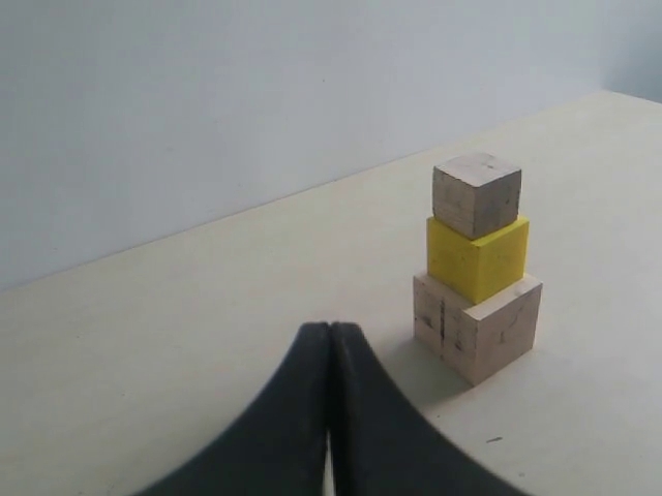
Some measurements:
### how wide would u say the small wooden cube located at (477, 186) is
6.8cm

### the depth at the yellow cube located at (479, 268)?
41.2cm

